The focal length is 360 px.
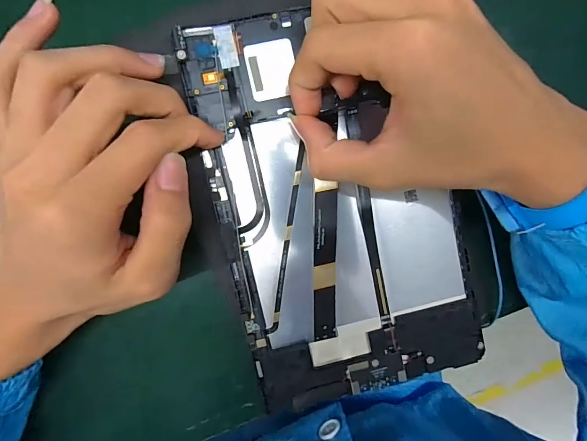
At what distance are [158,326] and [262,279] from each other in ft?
0.285

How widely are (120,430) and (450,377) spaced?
142.5cm

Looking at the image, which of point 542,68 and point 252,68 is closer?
point 252,68

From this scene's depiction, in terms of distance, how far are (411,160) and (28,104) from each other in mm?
170

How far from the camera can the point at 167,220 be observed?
0.587ft

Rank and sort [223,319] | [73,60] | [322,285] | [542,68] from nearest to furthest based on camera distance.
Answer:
[73,60]
[322,285]
[223,319]
[542,68]

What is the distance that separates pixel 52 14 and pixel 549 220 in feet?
0.870

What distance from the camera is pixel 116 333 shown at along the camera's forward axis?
24.9cm

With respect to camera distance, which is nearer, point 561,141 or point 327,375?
point 561,141

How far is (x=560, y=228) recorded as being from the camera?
0.596 ft

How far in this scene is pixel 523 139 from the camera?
0.159 m

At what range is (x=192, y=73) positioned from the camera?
0.206 metres

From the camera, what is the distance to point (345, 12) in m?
0.157

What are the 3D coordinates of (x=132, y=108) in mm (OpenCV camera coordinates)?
(-72, -51, 165)

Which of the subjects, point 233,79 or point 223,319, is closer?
point 233,79

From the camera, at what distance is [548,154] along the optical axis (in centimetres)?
16.3

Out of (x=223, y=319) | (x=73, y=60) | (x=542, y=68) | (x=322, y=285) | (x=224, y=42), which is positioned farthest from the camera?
(x=542, y=68)

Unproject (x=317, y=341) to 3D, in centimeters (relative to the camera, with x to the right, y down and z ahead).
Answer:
(1.6, 7.7, 23.6)

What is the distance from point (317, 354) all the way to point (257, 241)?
0.271 ft

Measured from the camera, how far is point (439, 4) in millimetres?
136

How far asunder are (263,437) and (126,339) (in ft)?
0.496

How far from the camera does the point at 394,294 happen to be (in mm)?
233

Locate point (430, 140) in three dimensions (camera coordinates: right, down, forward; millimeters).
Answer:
(63, -37, 162)
